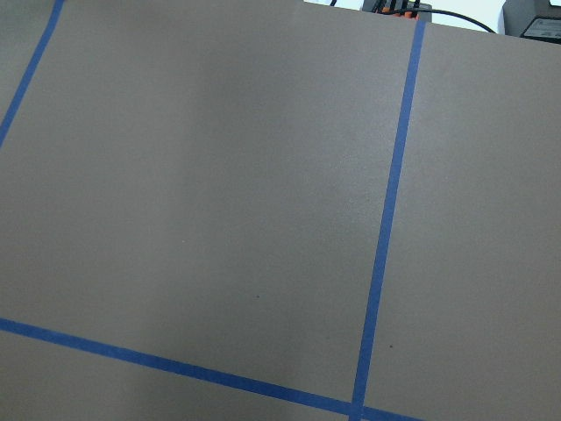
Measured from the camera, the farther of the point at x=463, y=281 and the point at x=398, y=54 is the point at x=398, y=54.
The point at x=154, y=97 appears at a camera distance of 0.424m.
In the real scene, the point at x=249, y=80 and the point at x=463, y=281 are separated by 0.290m, point to point.
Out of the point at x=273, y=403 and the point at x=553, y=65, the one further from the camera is the point at x=553, y=65.
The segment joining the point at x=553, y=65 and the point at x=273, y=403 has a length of 0.443m.
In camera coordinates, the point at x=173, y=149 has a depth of 0.407m.
